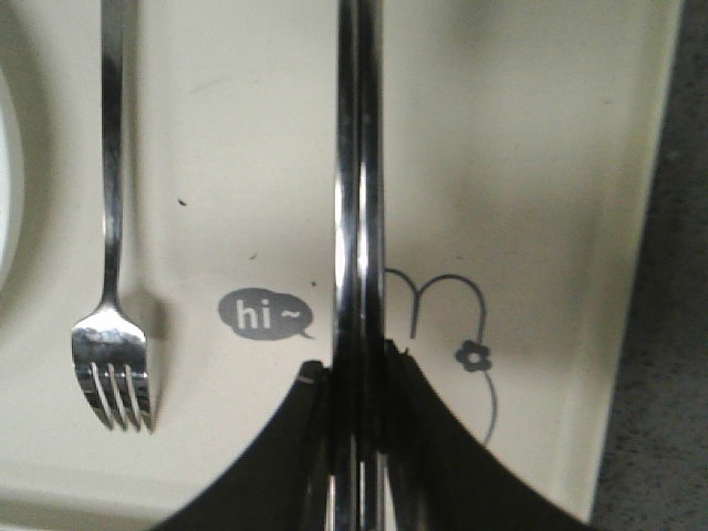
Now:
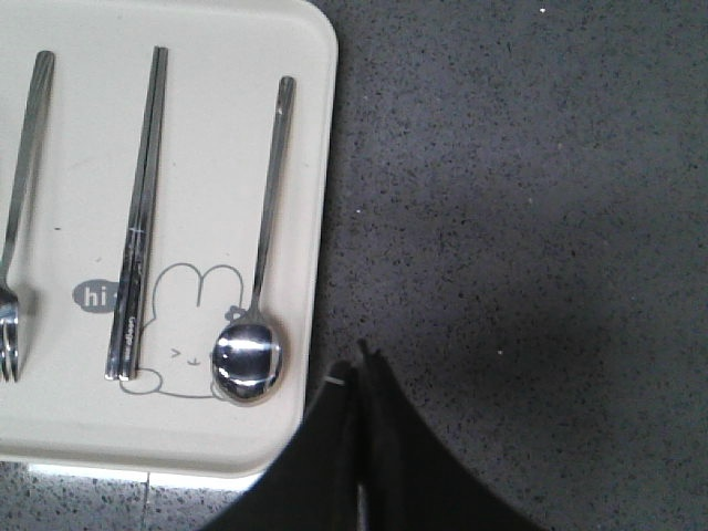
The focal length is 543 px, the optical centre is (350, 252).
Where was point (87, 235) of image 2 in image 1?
[233, 215]
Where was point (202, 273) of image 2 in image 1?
[419, 287]
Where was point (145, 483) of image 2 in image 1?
out of view
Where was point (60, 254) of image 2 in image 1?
[192, 246]
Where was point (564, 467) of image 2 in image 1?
out of view
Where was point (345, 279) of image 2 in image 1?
[653, 304]
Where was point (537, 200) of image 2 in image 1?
out of view
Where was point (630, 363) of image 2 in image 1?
out of view
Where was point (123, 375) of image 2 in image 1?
hidden
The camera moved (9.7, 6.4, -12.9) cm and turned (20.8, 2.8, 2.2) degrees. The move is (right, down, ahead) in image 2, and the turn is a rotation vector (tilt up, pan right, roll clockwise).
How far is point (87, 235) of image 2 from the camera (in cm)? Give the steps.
Same point in image 1: (233, 215)
Lens distortion: small
With the camera's turn undone = (233, 215) rotated by (-20.8, -2.8, -2.2) degrees = (201, 423)
Shift in y = 423 - 235 = 188 px
Pixels from centre = 423 - 252 = 171 px
Depth = (focal length × move down - pixels from centre × move ahead) / shift = (543 × 6.4 - 171 × (-12.9)) / 188 = (3475.2 - (-2205.9)) / 188 = 5681.1 / 188 = 30.2 cm
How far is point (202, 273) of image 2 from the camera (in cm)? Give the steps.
Same point in image 1: (419, 287)
Lens distortion: small
With the camera's turn undone = (419, 287) rotated by (-20.8, -2.8, -2.2) degrees = (403, 496)
Shift in y = 496 - 273 = 223 px
Pixels from centre = 496 - 252 = 244 px
Depth = (focal length × move down - pixels from centre × move ahead) / shift = (543 × 6.4 - 244 × (-12.9)) / 223 = (3475.2 - (-3147.6)) / 223 = 6622.8 / 223 = 29.7 cm
